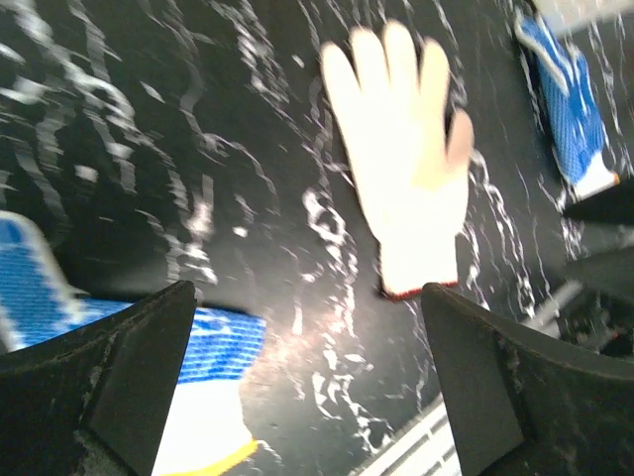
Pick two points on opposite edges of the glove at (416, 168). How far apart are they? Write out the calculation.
Physical size ≈ 20.5 cm
Edges: (379, 40), (450, 283)
Size in pixels = √((450 − 379)² + (283 − 40)²) = 253 px
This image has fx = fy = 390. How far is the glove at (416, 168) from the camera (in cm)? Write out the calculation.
Depth = focal length × physical size / size in pixels = 390 × 20.5 / 253 = 31.6 cm
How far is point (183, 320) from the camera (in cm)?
13.9
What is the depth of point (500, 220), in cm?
37.0
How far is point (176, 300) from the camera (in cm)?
13.2
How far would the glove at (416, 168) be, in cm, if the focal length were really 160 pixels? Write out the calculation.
Depth = focal length × physical size / size in pixels = 160 × 20.5 / 253 = 13.0 cm
